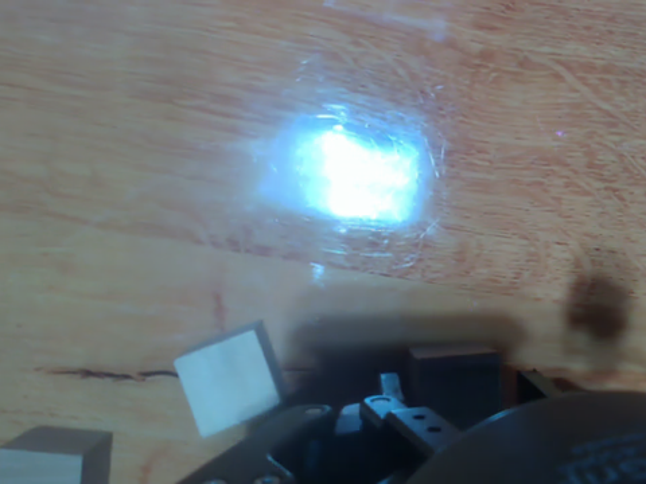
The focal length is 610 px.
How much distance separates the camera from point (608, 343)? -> It's 0.246 metres away.
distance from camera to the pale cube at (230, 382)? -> Its depth is about 0.217 metres.
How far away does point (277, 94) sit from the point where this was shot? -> The depth is 0.248 metres.
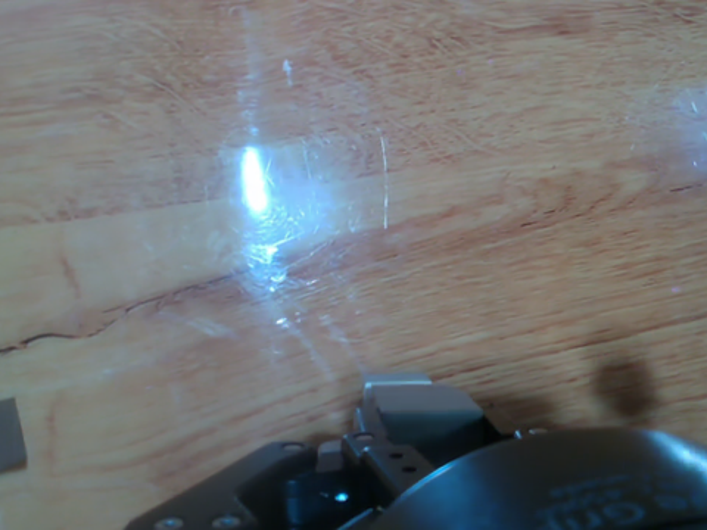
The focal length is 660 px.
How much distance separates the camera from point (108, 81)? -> It's 0.314 metres away.
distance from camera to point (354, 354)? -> Its depth is about 0.315 metres.
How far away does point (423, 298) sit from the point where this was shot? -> The depth is 0.318 metres.
